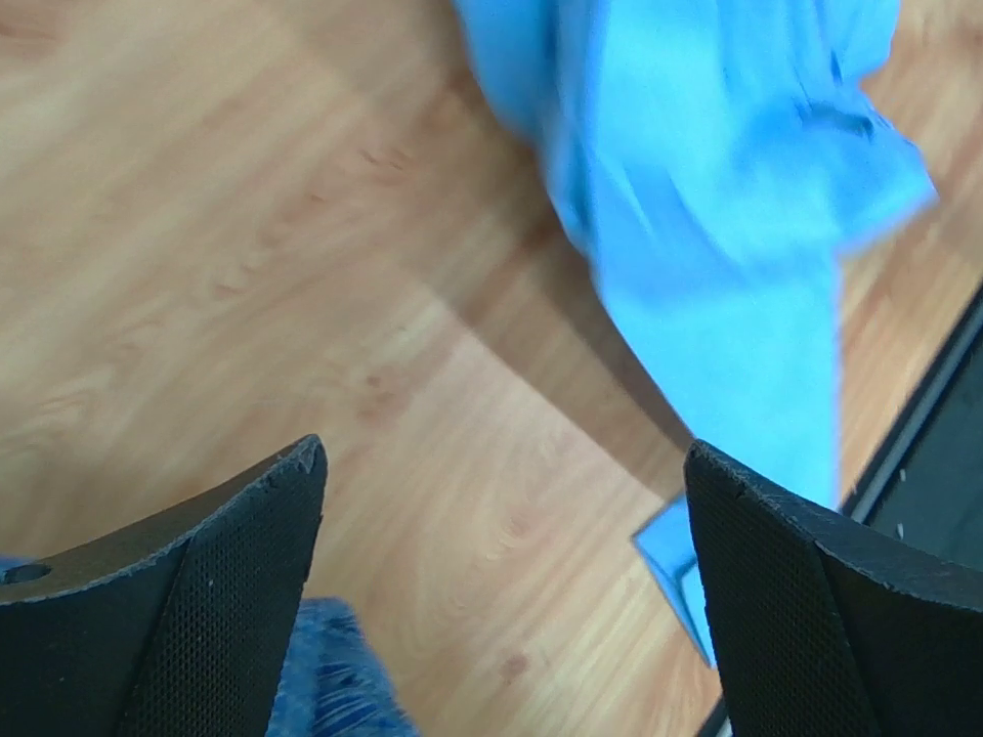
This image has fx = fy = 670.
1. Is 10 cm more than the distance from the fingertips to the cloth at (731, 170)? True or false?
False
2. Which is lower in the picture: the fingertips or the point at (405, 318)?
The fingertips
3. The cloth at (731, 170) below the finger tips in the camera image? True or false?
False
